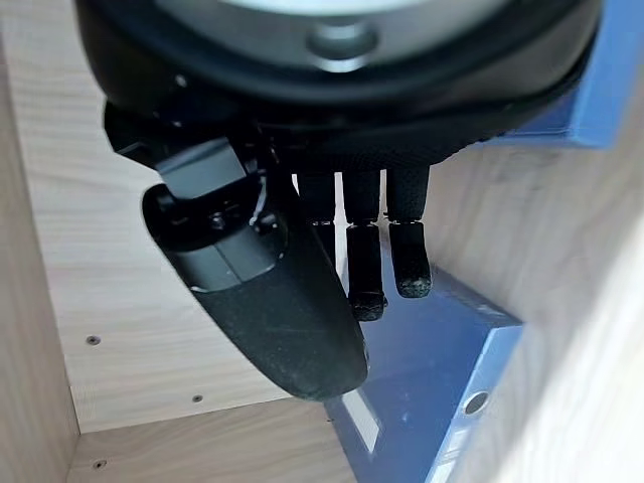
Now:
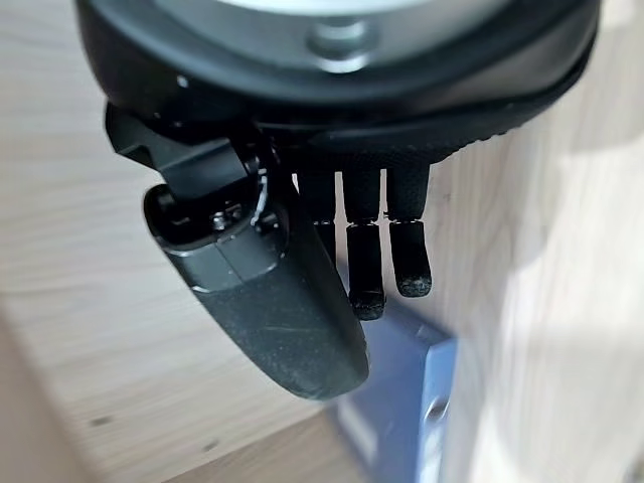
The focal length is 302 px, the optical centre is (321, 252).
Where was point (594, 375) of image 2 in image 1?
out of view
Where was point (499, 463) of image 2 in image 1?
[540, 472]
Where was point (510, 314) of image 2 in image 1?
[612, 299]
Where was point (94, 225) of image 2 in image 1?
hidden
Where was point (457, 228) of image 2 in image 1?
[562, 196]
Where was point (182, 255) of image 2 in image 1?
on the gripper
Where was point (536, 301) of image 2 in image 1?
out of view
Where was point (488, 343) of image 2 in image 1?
[568, 332]
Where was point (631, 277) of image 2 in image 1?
out of view
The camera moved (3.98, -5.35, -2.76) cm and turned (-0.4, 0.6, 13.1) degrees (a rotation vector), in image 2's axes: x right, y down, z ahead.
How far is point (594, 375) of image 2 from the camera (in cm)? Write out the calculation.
Same point in image 1: out of view, so can't triangulate
Depth by eye ≈ 16.5 cm
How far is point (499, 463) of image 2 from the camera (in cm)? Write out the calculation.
Same point in image 1: (540, 472)
Lens distortion: small
With the camera's turn undone = (540, 472) rotated by (0.4, -0.6, -13.1) degrees = (577, 413)
Parallax in x = 577 - 499 = 78 px
Pixels from centre = 577 - 321 = 256 px
Depth = (focal length · move right - pixels from centre · move ahead) / parallax = (302 · 3.98 - 256 · (-2.76)) / 78 = (1201.96 - (-706.56)) / 78 = 1908.52 / 78 = 24.5 cm
